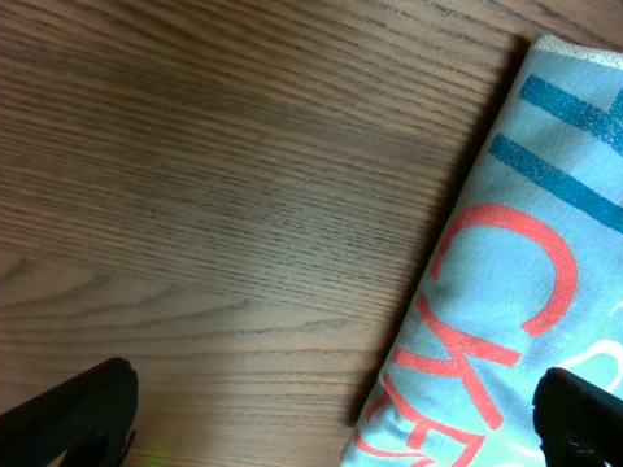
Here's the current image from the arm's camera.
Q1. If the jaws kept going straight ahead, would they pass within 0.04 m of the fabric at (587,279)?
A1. no

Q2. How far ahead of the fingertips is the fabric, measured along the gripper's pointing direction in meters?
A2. about 0.057 m

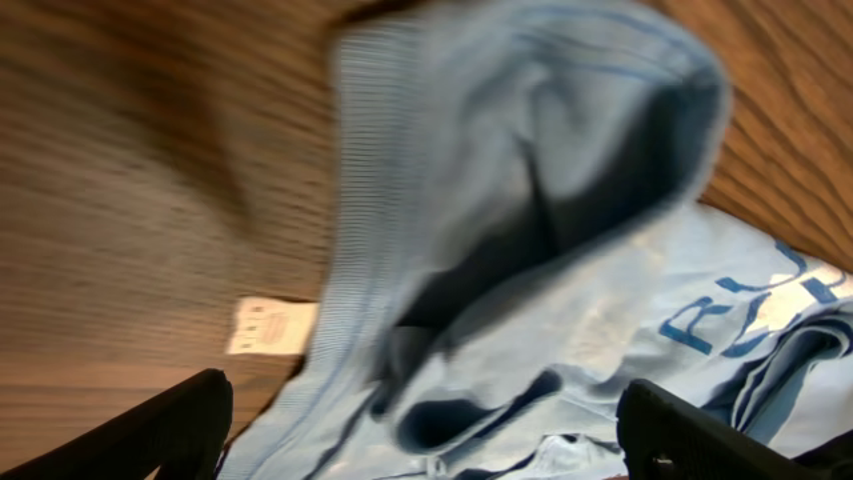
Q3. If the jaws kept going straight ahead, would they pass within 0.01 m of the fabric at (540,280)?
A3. no

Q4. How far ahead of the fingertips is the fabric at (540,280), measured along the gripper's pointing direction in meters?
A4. about 0.025 m

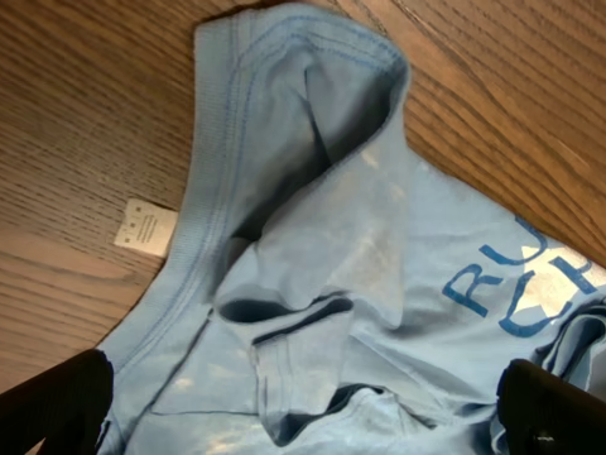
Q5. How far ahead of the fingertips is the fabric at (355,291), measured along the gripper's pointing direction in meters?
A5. about 0.100 m

